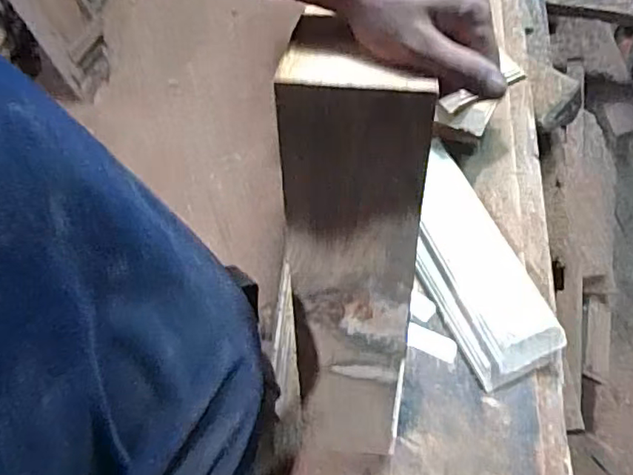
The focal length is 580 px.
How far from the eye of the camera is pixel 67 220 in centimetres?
28.9

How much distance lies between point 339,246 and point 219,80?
5.304ft

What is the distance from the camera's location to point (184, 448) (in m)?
0.38

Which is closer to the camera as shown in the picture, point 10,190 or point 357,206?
point 10,190

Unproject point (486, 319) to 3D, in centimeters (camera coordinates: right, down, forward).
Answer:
(23.0, 11.1, 77.3)

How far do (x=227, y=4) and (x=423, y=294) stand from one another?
1617mm

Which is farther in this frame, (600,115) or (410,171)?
(600,115)

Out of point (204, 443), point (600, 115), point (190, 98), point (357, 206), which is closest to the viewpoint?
point (204, 443)

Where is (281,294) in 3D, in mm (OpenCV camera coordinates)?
(-52, 87, 884)

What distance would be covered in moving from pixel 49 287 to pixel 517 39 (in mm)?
1116

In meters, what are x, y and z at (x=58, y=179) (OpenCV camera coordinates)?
(-0.124, -0.028, 0.286)

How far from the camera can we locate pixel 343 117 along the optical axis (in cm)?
38.0

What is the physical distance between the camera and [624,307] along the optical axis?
66.67 inches

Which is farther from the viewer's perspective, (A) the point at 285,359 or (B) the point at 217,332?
(A) the point at 285,359

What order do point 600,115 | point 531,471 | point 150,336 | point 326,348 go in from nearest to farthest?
1. point 150,336
2. point 326,348
3. point 531,471
4. point 600,115

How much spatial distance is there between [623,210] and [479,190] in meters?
1.15

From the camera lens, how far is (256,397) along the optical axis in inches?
18.17

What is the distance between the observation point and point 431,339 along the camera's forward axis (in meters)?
0.83

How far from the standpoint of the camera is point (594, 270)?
1429mm

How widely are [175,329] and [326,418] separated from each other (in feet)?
1.17

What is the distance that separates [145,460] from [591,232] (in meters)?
1.37

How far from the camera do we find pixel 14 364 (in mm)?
251

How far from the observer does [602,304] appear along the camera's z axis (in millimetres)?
1465
